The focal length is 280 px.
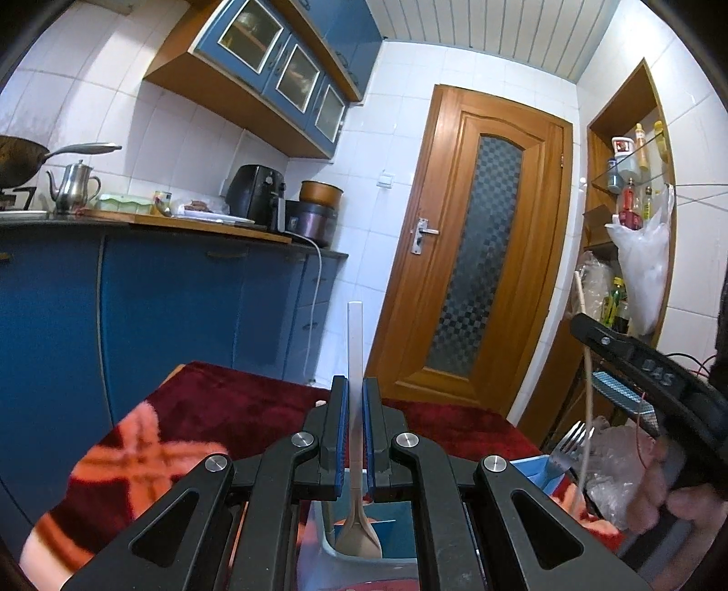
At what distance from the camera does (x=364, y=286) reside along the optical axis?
1.498m

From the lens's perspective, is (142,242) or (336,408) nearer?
(336,408)

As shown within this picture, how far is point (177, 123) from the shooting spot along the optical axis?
0.746 m

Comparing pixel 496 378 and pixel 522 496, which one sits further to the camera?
pixel 496 378

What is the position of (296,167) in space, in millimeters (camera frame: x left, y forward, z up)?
(369, 1516, 868)

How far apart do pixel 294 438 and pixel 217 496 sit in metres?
0.032

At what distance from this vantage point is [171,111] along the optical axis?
68.8 cm

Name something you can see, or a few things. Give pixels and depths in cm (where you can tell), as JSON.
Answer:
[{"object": "thin wooden chopstick", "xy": [589, 400]}, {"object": "pale blue organizer box", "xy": [395, 546]}, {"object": "beige plastic utensil", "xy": [355, 359], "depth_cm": 12.1}]

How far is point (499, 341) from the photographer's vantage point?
1299 millimetres

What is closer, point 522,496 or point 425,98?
point 522,496

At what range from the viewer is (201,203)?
0.804m

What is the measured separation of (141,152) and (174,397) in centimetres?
95.9

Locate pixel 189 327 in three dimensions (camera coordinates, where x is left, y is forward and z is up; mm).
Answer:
(431, 630, -40)

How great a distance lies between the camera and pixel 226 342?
0.793m

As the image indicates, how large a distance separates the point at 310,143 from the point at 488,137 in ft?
3.048

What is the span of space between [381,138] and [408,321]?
1020mm

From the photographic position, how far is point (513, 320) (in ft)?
4.165

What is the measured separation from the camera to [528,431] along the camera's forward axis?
108.2cm
